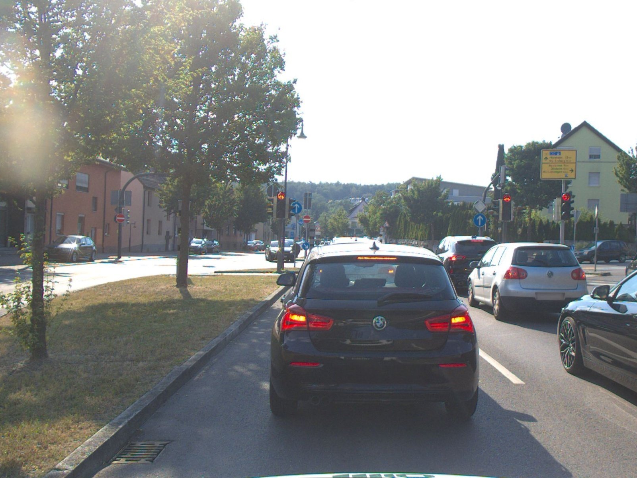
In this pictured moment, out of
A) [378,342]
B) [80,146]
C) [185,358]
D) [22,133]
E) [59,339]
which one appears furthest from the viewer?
[59,339]

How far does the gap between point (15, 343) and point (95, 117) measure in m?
3.49

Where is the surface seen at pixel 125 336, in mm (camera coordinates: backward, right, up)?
(-9123, -2690, -1294)

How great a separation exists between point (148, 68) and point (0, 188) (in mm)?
28308

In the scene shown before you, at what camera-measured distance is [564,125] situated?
7398 cm

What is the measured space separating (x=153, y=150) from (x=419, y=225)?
54.1 metres

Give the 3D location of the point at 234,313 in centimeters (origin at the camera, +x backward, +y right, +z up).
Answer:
(-1186, -154, -130)

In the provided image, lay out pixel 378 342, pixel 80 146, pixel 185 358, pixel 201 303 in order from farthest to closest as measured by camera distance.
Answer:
pixel 201 303, pixel 185 358, pixel 80 146, pixel 378 342

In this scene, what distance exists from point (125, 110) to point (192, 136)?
26.8 ft

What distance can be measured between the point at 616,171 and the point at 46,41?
60.5 metres

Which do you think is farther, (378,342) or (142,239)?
(142,239)

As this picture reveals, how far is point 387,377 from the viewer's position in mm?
4893

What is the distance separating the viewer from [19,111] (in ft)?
20.6

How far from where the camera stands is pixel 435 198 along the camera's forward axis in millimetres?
60298

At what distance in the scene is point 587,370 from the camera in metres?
7.24

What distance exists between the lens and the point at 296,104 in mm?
17186

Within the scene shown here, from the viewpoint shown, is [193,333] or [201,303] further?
[201,303]

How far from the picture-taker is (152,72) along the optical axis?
647 centimetres

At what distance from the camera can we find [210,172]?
15.7m

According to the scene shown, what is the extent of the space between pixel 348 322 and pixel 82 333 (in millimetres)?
5666

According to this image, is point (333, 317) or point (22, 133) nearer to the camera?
point (333, 317)

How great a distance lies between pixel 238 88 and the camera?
48.6 feet

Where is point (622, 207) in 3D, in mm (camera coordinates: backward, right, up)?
(-53656, 25870, 2575)
